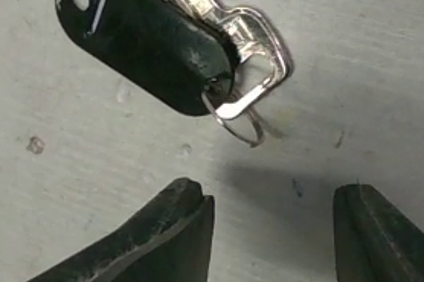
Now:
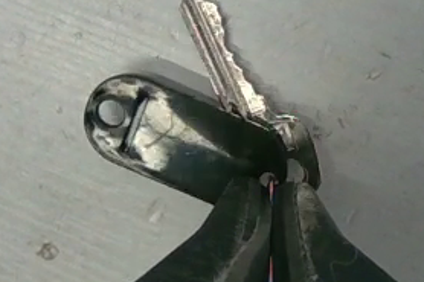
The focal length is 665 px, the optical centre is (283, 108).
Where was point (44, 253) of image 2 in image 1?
[33, 147]
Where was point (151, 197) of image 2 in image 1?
[115, 78]
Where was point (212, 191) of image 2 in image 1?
moved
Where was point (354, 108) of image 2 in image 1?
out of view
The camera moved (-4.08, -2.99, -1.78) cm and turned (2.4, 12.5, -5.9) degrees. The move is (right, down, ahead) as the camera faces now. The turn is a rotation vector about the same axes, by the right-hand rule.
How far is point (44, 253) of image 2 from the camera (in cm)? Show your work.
Match in image 1: (33, 147)
Lens distortion: small
Corrected for the turn = (33, 147) rotated by (-2.4, -12.5, 5.9) degrees = (-156, 144)
Shift in x = -156 - 44 = -200 px
Pixels from centre = -156 - 283 = -439 px
Depth = (focal length · move right - pixels from centre · move ahead) / shift = (665 · (-4.08) - (-439) · (-1.78)) / (-200) = (-2713.2 - 781.42) / (-200) = -3494.62 / (-200) = 17.5 cm
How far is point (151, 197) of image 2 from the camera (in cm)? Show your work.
Match in image 1: (115, 78)
Lens distortion: small
Corrected for the turn = (115, 78) rotated by (-2.4, -12.5, 5.9) degrees = (-47, 78)
Shift in x = -47 - 151 = -198 px
Pixels from centre = -47 - 283 = -330 px
Depth = (focal length · move right - pixels from centre · move ahead) / shift = (665 · (-4.08) - (-330) · (-1.78)) / (-198) = (-2713.2 - 587.4) / (-198) = -3300.6 / (-198) = 16.7 cm
